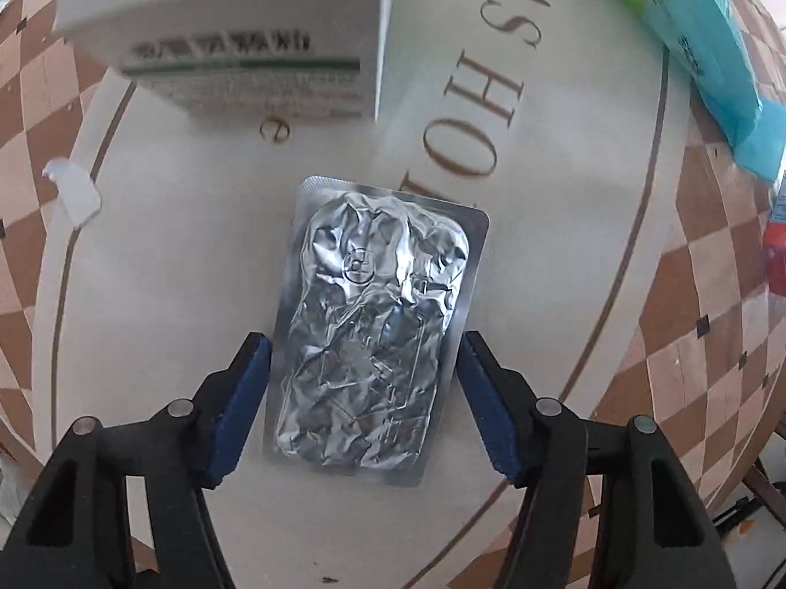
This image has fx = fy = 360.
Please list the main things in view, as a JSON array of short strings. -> ["silver foil pack", "white box", "teal plastic packet", "red and blue object", "torn white scrap", "table surface with checkered border", "black gripper fingers"]
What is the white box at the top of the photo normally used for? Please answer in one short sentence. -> It is normally used for packaging and holding a product.
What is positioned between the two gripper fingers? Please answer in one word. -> Package
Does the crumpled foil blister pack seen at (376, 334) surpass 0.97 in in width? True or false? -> true
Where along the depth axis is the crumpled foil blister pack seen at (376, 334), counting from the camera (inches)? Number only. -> 3.9
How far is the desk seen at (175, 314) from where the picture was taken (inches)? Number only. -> 4.2
